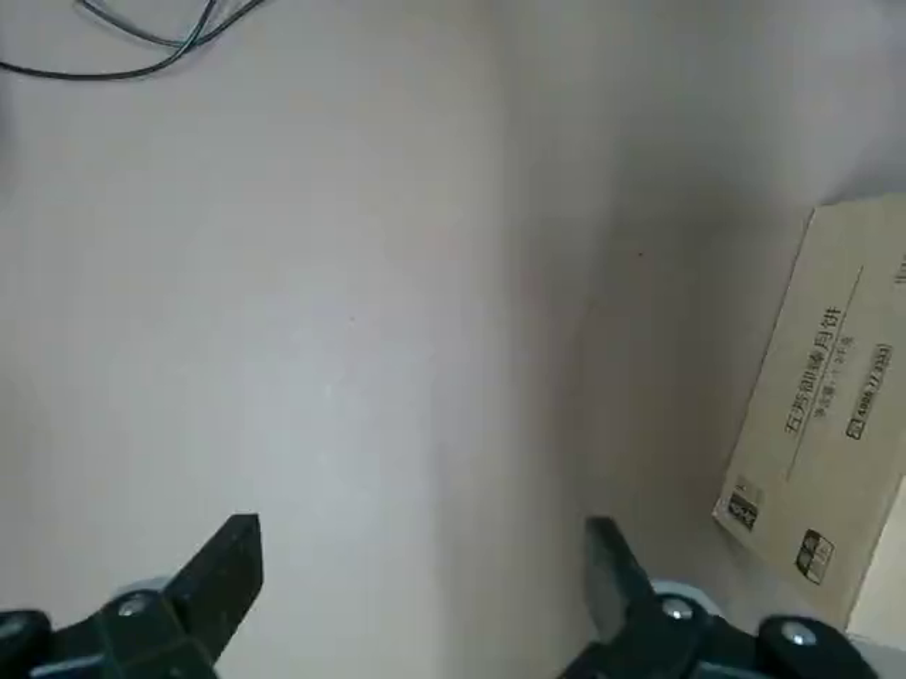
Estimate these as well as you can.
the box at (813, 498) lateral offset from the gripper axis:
right by 30.5 centimeters
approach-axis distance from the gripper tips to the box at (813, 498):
29.5 centimeters
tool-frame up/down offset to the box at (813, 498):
down by 11.5 centimeters
